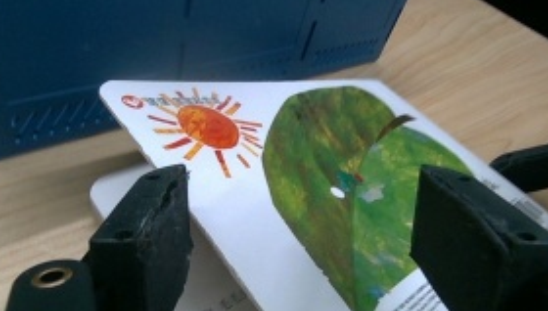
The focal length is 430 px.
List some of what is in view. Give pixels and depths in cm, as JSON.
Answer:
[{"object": "book", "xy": [316, 163], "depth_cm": 16.3}]

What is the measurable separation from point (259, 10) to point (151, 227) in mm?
155

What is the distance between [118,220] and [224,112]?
0.099 metres

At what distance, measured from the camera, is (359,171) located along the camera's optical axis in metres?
0.170

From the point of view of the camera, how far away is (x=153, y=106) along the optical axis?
0.501 feet

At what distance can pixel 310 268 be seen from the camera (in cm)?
12.4

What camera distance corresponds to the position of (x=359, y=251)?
0.451 ft

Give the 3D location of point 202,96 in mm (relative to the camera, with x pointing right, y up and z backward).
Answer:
(-29, 23, -169)

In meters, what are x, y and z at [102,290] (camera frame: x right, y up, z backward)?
(-0.027, -0.021, -0.065)

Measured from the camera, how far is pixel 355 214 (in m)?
0.150

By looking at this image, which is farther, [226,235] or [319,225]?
[319,225]

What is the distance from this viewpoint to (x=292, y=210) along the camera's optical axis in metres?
0.139

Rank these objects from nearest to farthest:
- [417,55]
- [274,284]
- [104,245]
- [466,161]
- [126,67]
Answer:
[104,245], [274,284], [126,67], [466,161], [417,55]

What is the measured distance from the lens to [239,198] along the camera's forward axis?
0.134m

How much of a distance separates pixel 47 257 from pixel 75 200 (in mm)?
26

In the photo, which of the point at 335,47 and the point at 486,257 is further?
the point at 335,47

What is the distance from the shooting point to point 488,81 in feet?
1.113

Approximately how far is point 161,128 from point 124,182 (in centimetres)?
4.2
